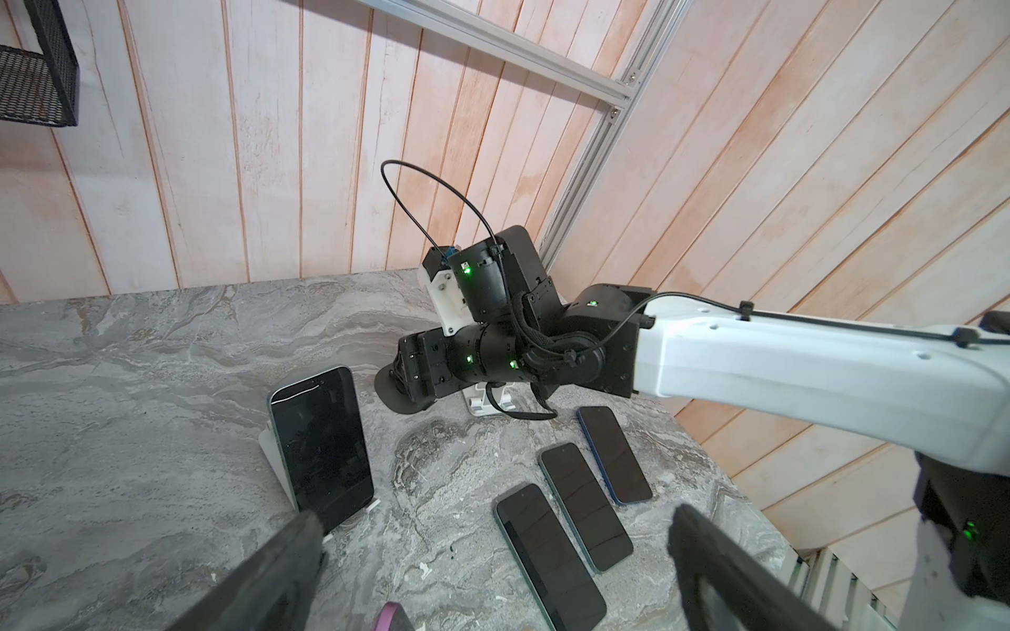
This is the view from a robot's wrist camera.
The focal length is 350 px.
Q1. Could you estimate how far the black-screened phone is from the camera? Use a full sentence.
A1. The black-screened phone has a depth from the camera of 31.8 centimetres.

Q2. how far the black-screened phone at (319, 443) from the grey marbled counter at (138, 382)
Use a full sentence.
A2. The black-screened phone and the grey marbled counter sit about 23.6 centimetres from each other.

Q3. Tell me the distance from the viewpoint to the grey marbled counter. Use a full sentence.
A3. The image puts the grey marbled counter at a depth of 37.8 centimetres.

